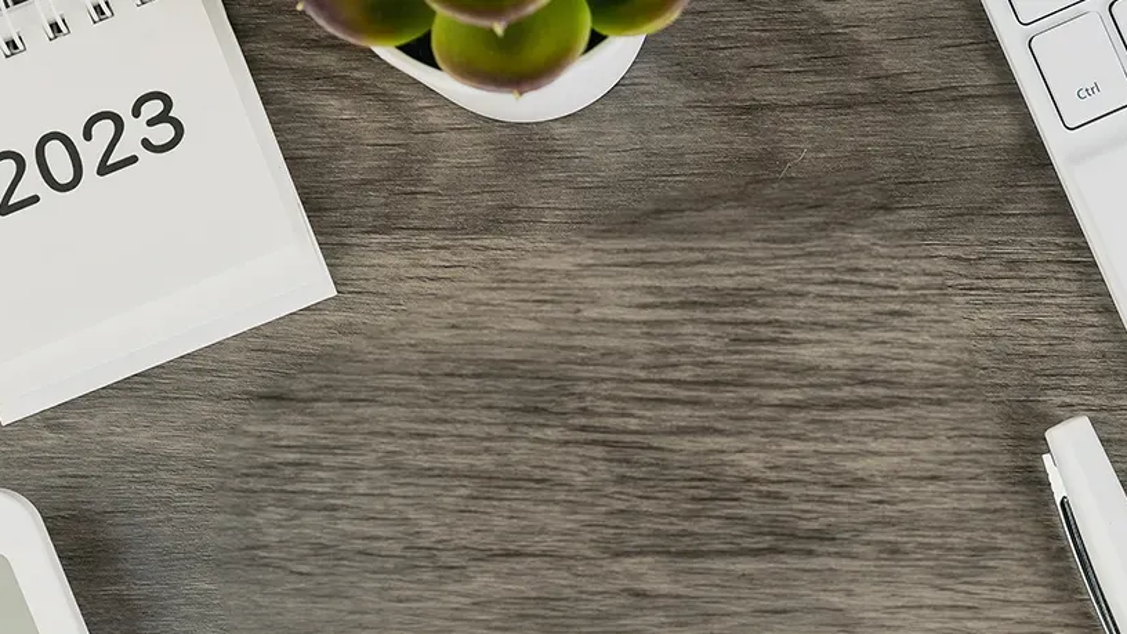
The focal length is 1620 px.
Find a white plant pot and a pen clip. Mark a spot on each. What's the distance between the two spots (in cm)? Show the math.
White plant pot: pixel (542, 98), depth ≈ 28.3 cm
Pen clip: pixel (1090, 572), depth ≈ 29.5 cm
Offset in the image plane ≈ 13.0 cm
Depth offset = 29.5 − 28.3 = 1.2 cm
Distance = √(offset in the image plane² + depth offset²) = √(13.0² + 1.2²) = 13.1 cm
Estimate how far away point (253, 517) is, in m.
0.301
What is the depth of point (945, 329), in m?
0.302
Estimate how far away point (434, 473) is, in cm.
30.1
